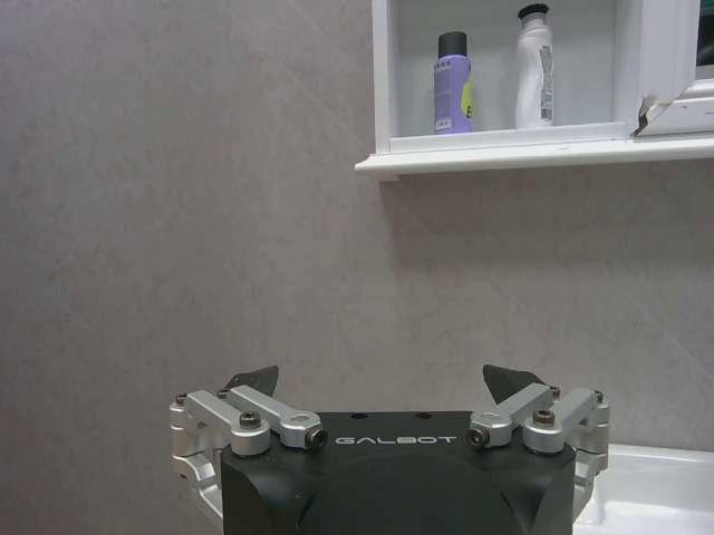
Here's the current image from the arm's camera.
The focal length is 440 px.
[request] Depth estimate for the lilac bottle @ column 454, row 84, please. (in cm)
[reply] 44.6
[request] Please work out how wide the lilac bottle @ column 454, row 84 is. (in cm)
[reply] 3.4
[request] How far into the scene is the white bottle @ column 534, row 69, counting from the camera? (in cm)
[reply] 43.2
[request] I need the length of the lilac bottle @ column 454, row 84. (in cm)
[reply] 10.0
